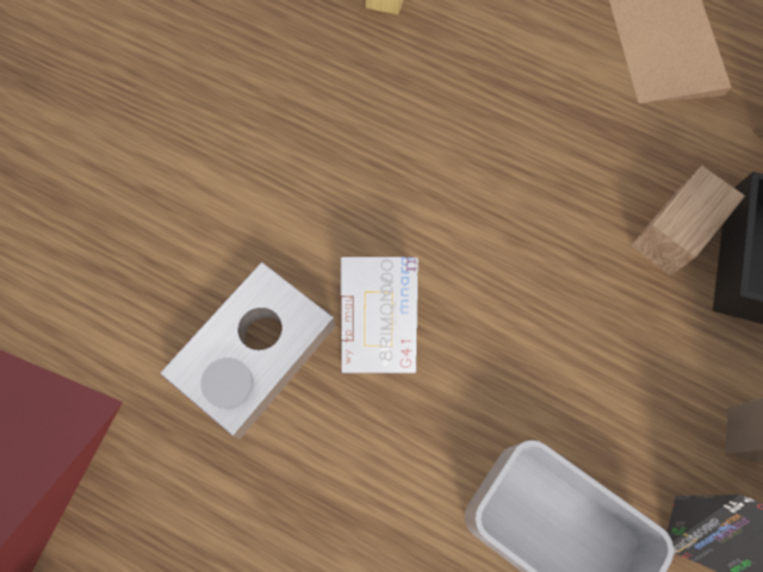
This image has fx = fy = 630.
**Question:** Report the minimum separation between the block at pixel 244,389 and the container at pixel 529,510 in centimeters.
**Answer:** 11.5 cm.

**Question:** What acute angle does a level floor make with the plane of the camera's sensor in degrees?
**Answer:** 19°.

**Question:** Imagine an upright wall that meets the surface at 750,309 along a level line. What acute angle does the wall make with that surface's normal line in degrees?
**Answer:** 90°.

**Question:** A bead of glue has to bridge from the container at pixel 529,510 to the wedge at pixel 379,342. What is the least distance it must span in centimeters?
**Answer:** 6.3 cm.

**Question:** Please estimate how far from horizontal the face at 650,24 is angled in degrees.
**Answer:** 9°.

